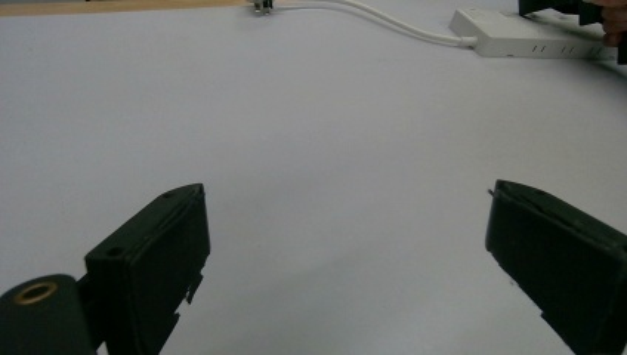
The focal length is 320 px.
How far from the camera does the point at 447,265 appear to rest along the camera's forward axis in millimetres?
173

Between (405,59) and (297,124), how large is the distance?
0.173m

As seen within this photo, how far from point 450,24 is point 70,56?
428 millimetres

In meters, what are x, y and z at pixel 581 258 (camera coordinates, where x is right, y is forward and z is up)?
(0.054, 0.064, -0.016)

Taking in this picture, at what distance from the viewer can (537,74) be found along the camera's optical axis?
361 mm

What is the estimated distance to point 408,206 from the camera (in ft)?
0.652

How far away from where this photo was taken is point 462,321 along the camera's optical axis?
152 millimetres

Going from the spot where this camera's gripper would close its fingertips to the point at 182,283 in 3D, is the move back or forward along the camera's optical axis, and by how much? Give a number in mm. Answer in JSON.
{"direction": "back", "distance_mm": 36}

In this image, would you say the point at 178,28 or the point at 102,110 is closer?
the point at 102,110

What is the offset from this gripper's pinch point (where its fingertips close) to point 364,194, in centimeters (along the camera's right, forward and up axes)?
(2.2, 8.9, -0.4)

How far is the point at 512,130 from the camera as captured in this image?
273 millimetres

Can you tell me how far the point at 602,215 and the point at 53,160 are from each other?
1.162ft

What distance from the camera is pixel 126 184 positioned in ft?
0.605

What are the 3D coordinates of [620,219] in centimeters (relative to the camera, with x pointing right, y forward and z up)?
(20.7, 21.4, -2.9)

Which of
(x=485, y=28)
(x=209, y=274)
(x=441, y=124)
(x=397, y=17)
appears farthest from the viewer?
(x=397, y=17)

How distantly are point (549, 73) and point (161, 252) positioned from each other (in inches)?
17.71

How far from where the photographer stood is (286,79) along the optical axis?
28.6cm

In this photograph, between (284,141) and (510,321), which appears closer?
(510,321)

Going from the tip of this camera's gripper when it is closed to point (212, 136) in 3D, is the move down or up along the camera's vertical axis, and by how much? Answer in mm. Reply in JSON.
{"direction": "up", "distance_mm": 34}

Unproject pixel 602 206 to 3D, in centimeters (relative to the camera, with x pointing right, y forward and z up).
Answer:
(20.2, 22.1, -2.1)

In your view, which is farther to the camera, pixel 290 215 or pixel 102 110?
pixel 102 110

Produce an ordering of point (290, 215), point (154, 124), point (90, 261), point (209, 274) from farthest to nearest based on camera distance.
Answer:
point (154, 124), point (290, 215), point (209, 274), point (90, 261)

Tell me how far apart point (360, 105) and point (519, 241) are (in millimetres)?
206

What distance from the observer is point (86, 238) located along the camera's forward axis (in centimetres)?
15.8

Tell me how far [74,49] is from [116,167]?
0.531 feet

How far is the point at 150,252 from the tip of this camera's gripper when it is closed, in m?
0.066

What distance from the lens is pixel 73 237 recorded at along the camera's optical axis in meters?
0.158
